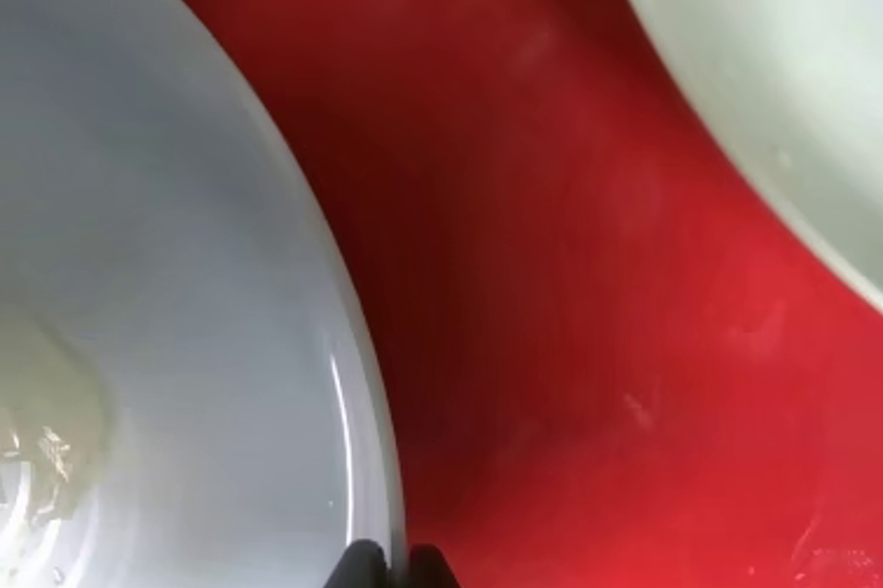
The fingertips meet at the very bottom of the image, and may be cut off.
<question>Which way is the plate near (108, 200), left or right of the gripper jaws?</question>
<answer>left</answer>
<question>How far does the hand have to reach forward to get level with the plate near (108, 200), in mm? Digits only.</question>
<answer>39</answer>
